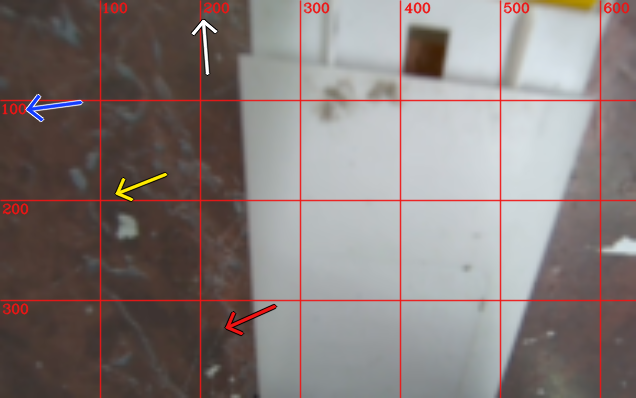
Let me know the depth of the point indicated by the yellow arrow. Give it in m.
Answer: 0.082 m
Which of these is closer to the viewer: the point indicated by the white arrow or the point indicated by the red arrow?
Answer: the point indicated by the white arrow
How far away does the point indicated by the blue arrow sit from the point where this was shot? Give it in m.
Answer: 0.079 m
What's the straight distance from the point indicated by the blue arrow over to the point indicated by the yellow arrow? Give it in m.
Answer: 0.021 m
